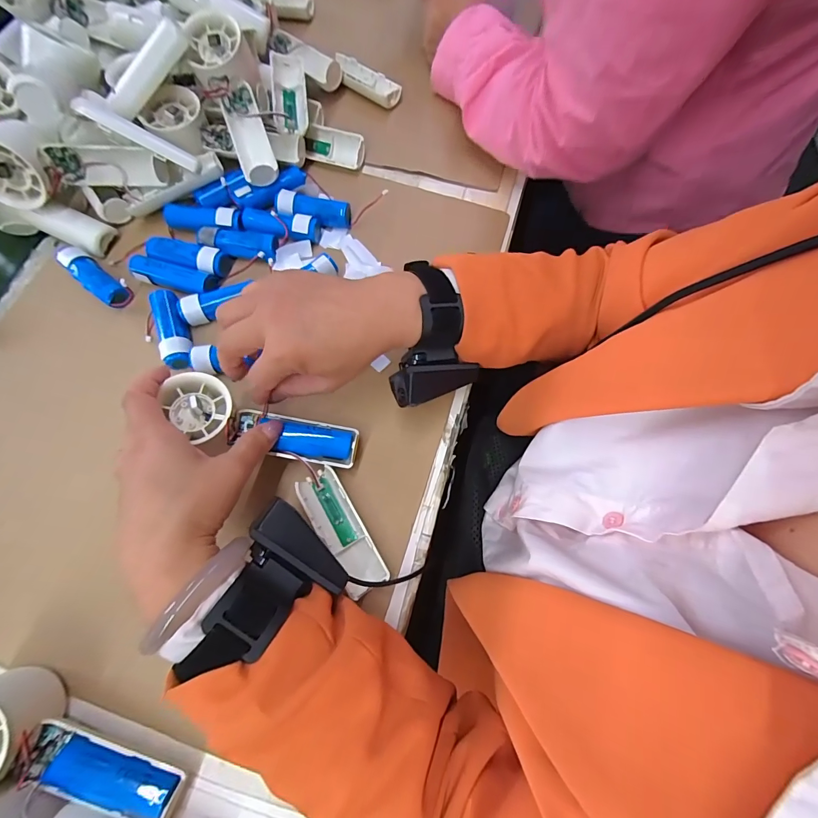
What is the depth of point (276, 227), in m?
0.372
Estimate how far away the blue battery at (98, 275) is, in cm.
36.1
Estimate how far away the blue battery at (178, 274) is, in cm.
36.3
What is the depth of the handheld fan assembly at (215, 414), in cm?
30.1
